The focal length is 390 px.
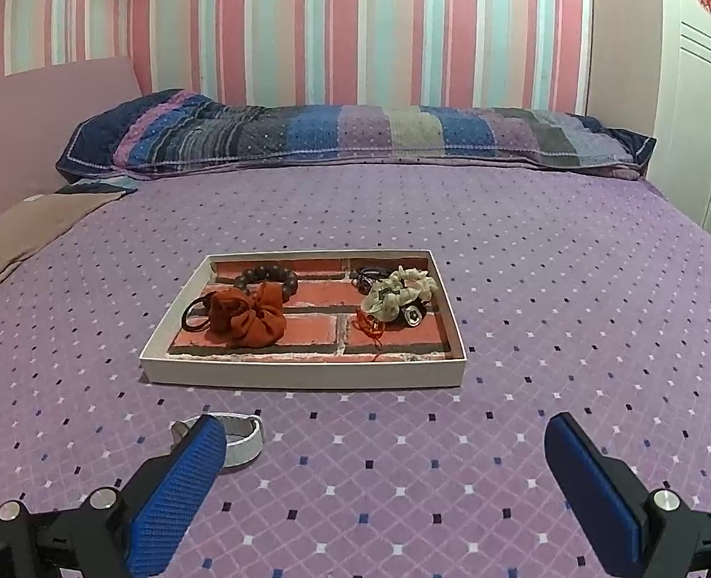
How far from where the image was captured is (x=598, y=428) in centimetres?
29.5

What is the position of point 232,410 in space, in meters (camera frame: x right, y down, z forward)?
(-0.116, 0.112, 0.340)

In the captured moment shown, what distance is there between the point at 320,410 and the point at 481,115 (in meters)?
1.277

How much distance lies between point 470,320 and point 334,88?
5.029 ft

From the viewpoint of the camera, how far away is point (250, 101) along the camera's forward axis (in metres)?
1.670

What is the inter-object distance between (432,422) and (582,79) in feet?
6.263

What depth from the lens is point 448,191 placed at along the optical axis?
2.965 ft

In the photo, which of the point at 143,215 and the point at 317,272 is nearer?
the point at 317,272

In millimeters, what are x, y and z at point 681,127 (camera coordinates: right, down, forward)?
(1200, -634, 973)

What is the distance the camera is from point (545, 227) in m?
0.698

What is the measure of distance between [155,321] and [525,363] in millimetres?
458

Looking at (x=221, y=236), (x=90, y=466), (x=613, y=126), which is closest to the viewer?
(x=90, y=466)

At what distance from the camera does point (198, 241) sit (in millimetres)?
693

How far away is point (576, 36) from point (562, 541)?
2.013 metres

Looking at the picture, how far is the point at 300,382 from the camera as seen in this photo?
0.357m

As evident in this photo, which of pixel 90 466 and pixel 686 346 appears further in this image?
pixel 686 346

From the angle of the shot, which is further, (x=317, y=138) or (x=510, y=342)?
(x=317, y=138)

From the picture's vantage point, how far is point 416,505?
0.824ft

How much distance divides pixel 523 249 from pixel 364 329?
1.145 feet

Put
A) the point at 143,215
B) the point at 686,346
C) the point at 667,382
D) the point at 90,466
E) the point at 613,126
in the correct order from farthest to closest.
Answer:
the point at 613,126 > the point at 143,215 > the point at 686,346 > the point at 667,382 > the point at 90,466

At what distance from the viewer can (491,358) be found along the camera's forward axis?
0.396m

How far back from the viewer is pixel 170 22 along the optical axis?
144.3 centimetres

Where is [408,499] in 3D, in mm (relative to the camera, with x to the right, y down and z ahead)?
(37, 156, 256)
